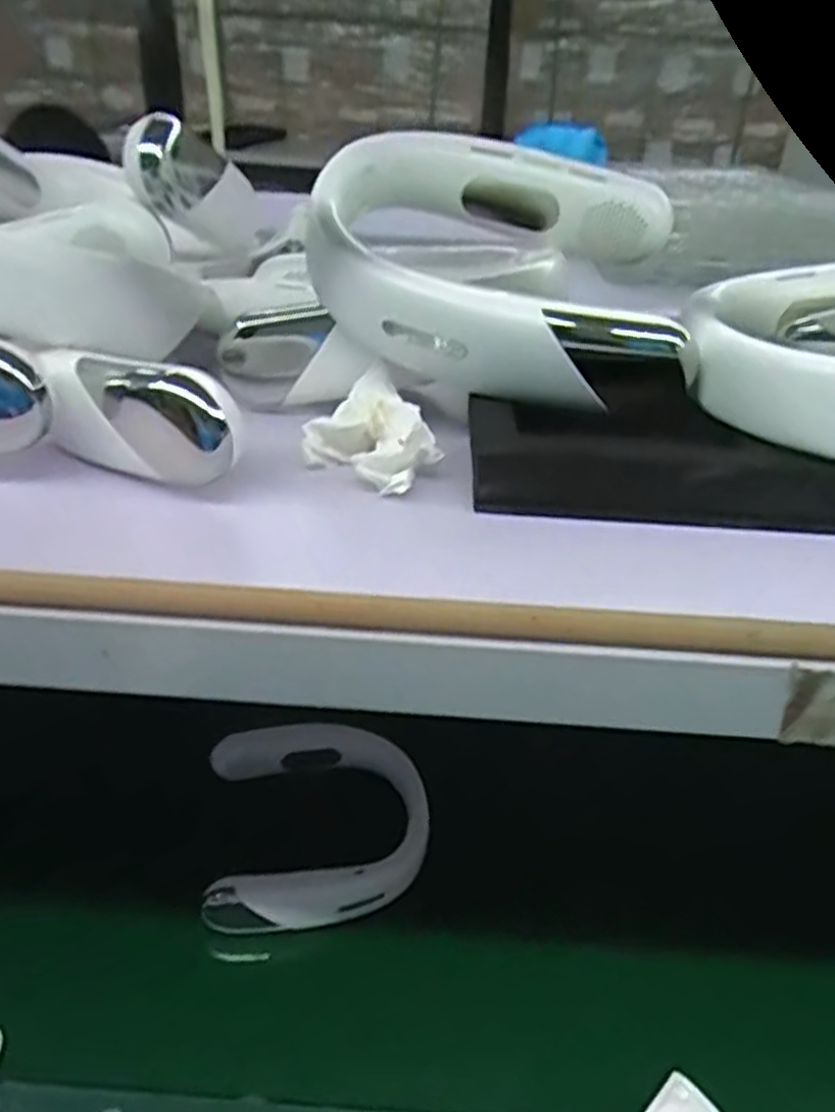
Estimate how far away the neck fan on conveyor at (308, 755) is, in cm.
72.0
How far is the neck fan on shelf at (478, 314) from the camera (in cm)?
42.3
